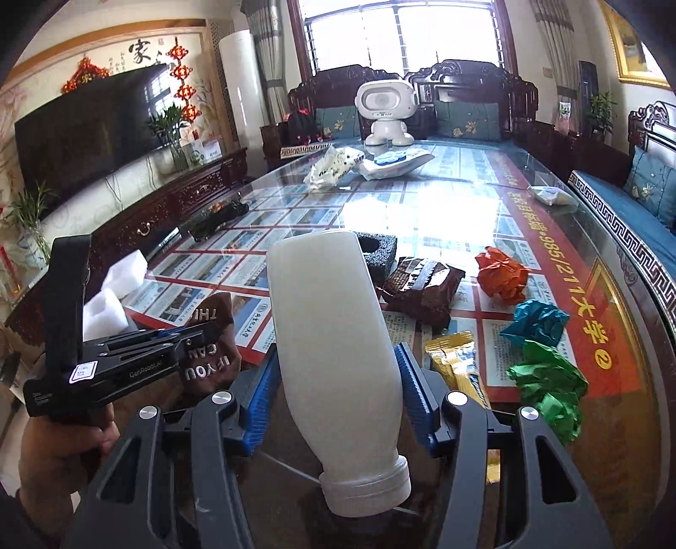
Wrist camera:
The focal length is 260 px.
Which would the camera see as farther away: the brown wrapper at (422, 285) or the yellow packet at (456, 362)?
The brown wrapper, by depth.
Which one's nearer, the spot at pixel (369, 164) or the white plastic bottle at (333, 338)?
The white plastic bottle at (333, 338) is closer.
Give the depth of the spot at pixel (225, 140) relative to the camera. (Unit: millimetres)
The camera is 2192 millimeters from the spot at pixel (225, 140).
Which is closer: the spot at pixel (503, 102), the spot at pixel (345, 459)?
The spot at pixel (345, 459).
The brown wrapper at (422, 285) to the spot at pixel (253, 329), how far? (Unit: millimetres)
roughly 170 millimeters
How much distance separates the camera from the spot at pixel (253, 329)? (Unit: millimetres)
Depth: 253 millimeters.
